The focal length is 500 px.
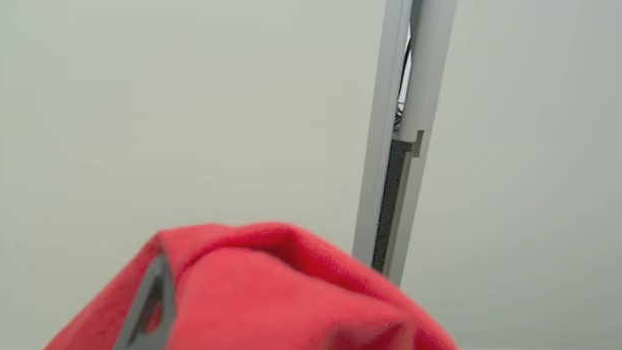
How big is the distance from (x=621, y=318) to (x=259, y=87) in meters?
0.641

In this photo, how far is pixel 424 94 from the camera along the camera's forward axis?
0.674 metres

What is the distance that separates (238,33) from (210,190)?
196 mm

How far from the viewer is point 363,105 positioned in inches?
26.14

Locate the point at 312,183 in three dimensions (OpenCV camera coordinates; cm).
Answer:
(-0.1, 1.1, 67.8)

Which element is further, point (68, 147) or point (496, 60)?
point (496, 60)

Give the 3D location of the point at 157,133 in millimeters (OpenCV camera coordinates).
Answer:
(-195, -55, 624)

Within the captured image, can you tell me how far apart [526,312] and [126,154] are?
2.037 ft

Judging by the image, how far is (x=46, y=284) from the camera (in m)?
0.646

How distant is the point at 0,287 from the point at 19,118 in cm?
25.6

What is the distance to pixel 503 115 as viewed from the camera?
69.9 centimetres

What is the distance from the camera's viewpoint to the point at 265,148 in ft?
2.149

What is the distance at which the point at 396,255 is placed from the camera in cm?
72.9

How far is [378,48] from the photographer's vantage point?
65.0 cm

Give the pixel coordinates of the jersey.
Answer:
(277, 339)

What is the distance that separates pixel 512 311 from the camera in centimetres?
78.6
